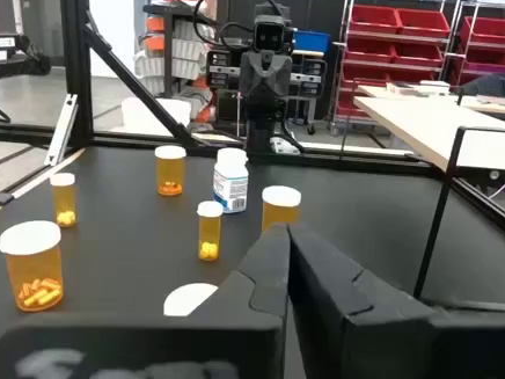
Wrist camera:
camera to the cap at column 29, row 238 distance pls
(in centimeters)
31.6

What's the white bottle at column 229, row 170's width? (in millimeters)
47

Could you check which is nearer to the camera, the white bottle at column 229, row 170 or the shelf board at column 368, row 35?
white bottle

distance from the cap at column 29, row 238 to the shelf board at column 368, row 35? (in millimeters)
4492

